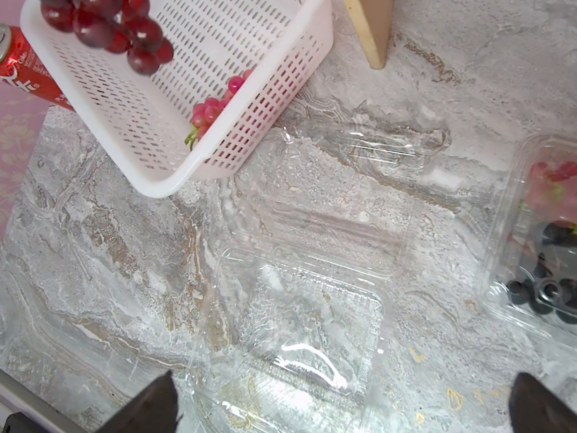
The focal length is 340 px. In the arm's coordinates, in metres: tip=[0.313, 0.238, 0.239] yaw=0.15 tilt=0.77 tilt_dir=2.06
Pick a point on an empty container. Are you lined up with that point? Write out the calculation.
Empty container: at (303, 313)
Where the gripper would land if lowered vertically: (416, 325)
Error right in the image ~ -0.111 m
Error up in the image ~ 0.008 m
Image right, in the arm's axes = (cos(yaw), sin(yaw)) = (cos(0.15), sin(0.15)) = (0.989, 0.149)
Image up, in the arm's axes = (-sin(yaw), cos(yaw)) = (-0.149, 0.989)
Move = error right * image right + error up * image up = -0.111 * (0.989, 0.149) + 0.008 * (-0.149, 0.989) = (-0.111, -0.009) m
Target = tip + move = (0.313, 0.238) + (-0.111, -0.009) = (0.202, 0.229) m
Distance to move = sqrt((-0.111)**2 + (-0.009)**2) = 0.111 m
Lined up (within 0.02 m)? 0.111 >= 0.02, so no
